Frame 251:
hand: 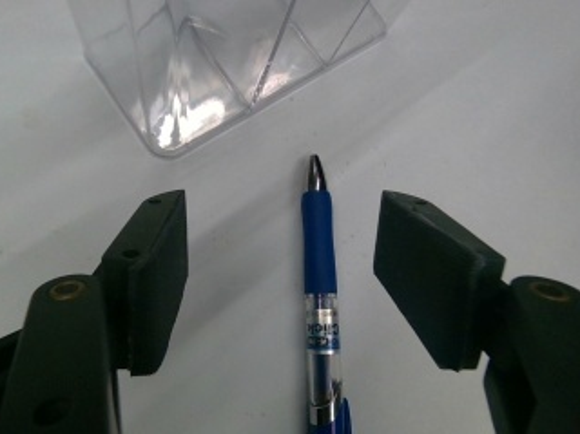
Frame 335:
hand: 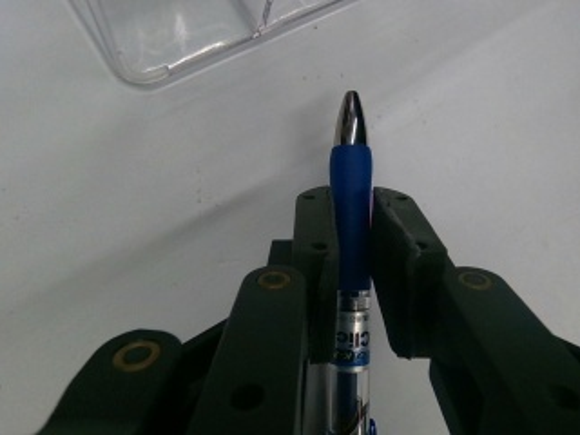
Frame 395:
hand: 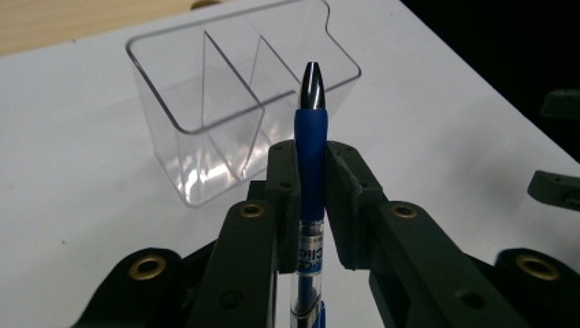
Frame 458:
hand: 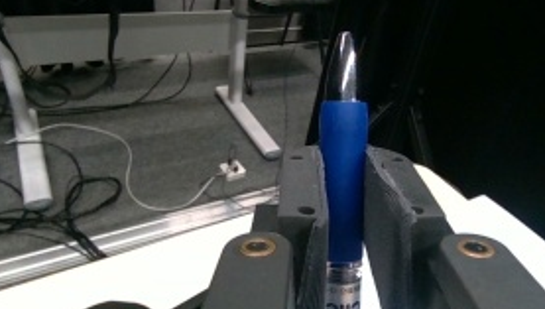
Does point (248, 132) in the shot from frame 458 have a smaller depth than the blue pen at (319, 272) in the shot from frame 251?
no
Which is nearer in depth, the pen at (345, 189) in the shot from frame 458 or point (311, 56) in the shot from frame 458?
pen at (345, 189) in the shot from frame 458
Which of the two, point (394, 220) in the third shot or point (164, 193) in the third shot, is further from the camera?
point (164, 193) in the third shot
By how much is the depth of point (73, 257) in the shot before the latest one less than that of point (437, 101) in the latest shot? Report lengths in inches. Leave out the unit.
41.4
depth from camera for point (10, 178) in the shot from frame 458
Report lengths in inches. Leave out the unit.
53.9
